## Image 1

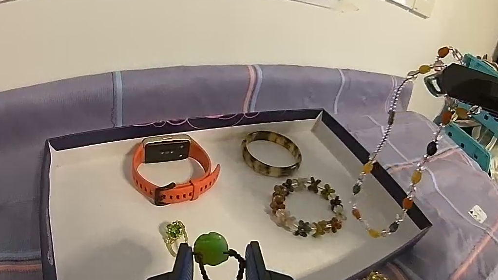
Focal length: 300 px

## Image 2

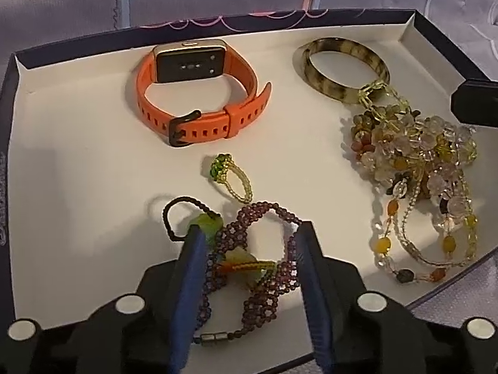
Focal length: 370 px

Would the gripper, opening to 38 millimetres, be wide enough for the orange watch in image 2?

No

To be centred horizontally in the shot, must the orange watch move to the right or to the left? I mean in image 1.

Right

